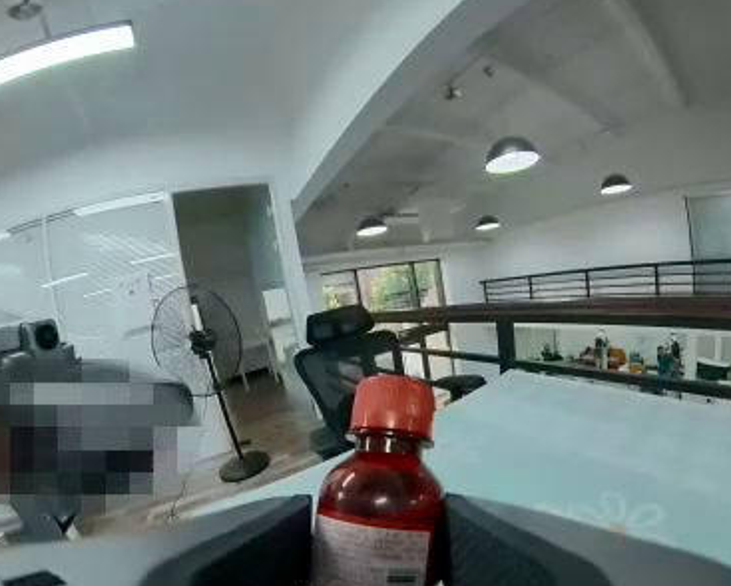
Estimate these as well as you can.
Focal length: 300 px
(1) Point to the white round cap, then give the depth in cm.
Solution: I can't tell, because I don't see any white round cap.
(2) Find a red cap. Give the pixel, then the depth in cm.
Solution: (393,409), 10 centimetres
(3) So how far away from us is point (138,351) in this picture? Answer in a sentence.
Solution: I'd say 214 centimetres.
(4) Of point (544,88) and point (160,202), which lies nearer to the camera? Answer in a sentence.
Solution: I'd say point (160,202).
